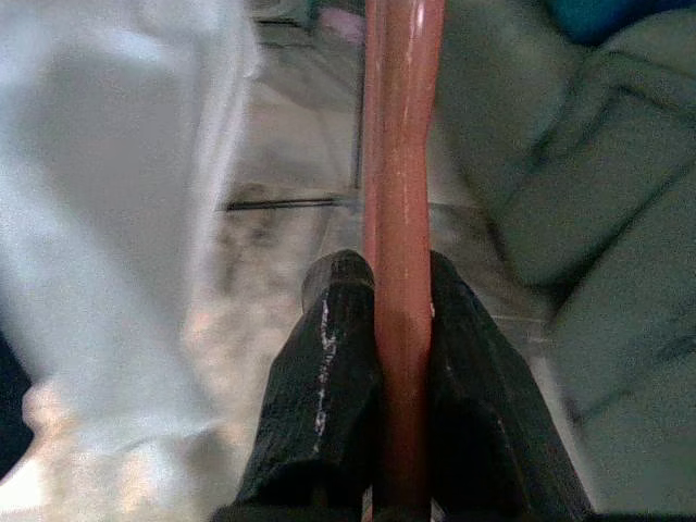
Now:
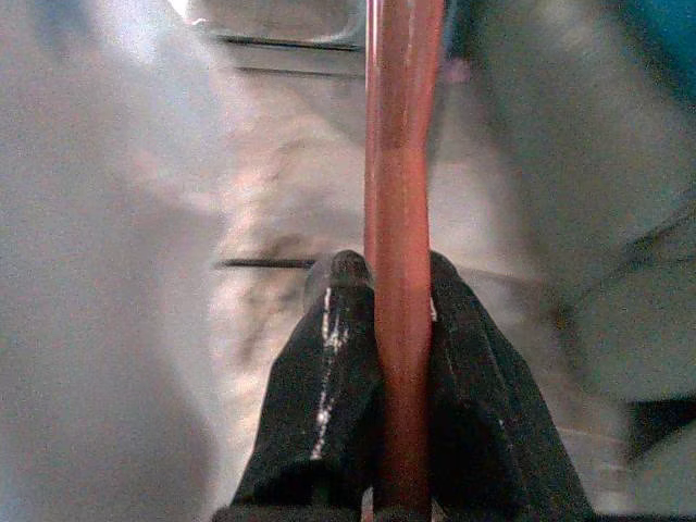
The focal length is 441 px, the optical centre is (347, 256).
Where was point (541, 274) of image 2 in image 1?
[470, 201]
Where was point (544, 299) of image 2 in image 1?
[477, 218]
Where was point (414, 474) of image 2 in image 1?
on the gripper
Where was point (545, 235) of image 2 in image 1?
[471, 162]
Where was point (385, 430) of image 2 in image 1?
on the gripper
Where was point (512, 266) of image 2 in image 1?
[449, 197]
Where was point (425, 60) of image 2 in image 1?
on the gripper
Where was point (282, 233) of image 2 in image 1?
[242, 184]
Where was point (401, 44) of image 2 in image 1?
moved
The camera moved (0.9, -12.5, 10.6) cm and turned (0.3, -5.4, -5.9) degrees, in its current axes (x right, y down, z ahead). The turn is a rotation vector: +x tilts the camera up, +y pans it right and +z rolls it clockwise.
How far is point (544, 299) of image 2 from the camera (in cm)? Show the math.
Match in image 1: (477, 218)
Lens distortion: small
Corrected for the turn = (477, 218) rotated by (-0.3, 5.4, 5.9) degrees = (527, 235)
Disparity in y = 235 - 299 = -64 px
Pixels from centre = 235 - 256 = -21 px
Depth = (focal length · move down - pixels from centre · move ahead) / disparity = (441 · (-12.5) - (-21) · 10.6) / (-64) = (-5512.5 - (-222.6)) / (-64) = -5289.9 / (-64) = 82.7 cm
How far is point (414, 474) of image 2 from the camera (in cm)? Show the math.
Match in image 1: it moves with the camera, so can't triangulate
Depth ≈ 6.3 cm
